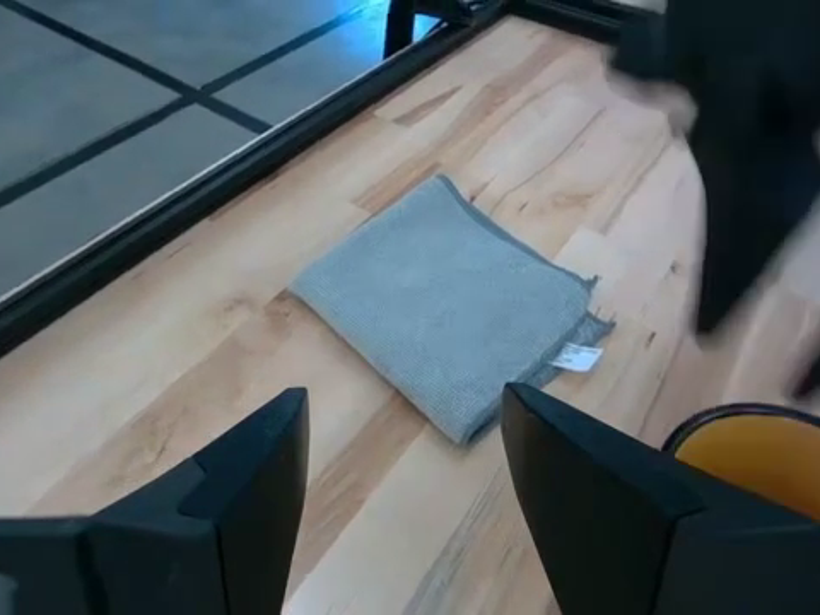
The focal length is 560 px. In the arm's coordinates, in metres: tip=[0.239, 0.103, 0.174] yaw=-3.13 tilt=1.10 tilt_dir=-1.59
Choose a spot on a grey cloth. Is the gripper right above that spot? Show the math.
Grey cloth: at (453, 303)
Going straight down, the gripper lands: below the image
Error right in the image ≈ 0.063 m
Error up in the image ≈ 0.187 m
Image right, in the arm's axes = (cos(yaw), sin(yaw)) = (cos(-3.13), sin(-3.13)) = (-1.000, -0.012)
Image up, in the arm's axes = (-sin(yaw), cos(yaw)) = (0.012, -1.000)
Move = error right · image right + error up · image up = 0.063 · (-1.000, -0.012) + 0.187 · (0.012, -1.000) = (-0.061, -0.188) m
New position = tip + move = (0.239, 0.103) + (-0.061, -0.188) = (0.178, -0.085) m
Distance to move = √((-0.061)² + (-0.188)²) = 0.198 m
Lined up (within 0.02 m)? 0.198 ≥ 0.02, so no
